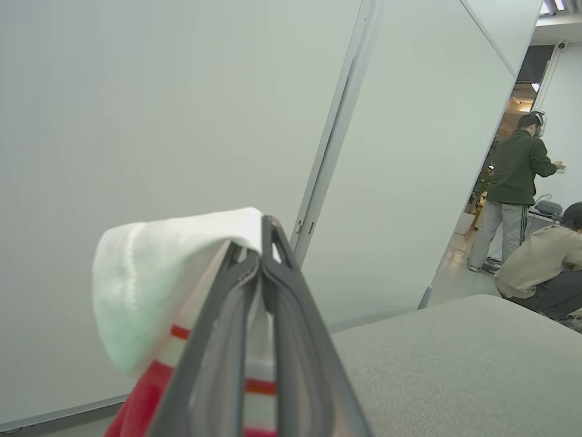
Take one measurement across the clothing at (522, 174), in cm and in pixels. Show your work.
Real size ≈ 64.6 cm
Endpoints: (517, 204), (529, 134)
Size in pixels = √((529 − 517)² + (204 − 134)²) = 71 px
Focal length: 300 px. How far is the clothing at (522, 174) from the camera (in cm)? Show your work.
Depth = focal length × real size / size in pixels = 300 × 64.6 / 71 = 273.0 cm
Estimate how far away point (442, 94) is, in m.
0.926
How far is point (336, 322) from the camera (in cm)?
102.9
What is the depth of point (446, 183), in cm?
114.8
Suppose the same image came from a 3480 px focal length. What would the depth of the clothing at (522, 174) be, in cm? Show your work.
Depth = focal length × real size / size in pixels = 3480 × 64.6 / 71 = 3166.3 cm
